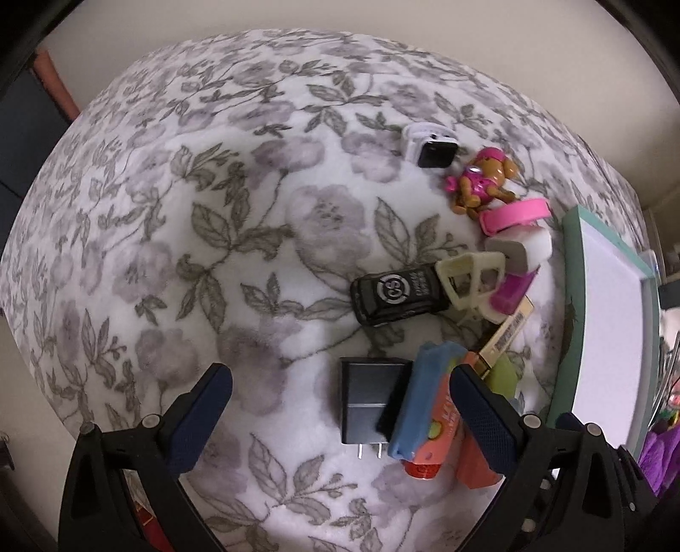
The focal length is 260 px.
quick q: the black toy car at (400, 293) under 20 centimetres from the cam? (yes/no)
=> yes
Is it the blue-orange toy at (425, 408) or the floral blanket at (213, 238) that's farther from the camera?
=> I think the floral blanket.
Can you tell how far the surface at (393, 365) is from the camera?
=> Roughly 13.4 centimetres from the viewpoint.
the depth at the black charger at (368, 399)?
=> The black charger at (368, 399) sits about 13.1 centimetres away.
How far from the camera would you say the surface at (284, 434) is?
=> Looks like 15.0 centimetres.
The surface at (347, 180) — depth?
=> 19.5 centimetres from the camera.
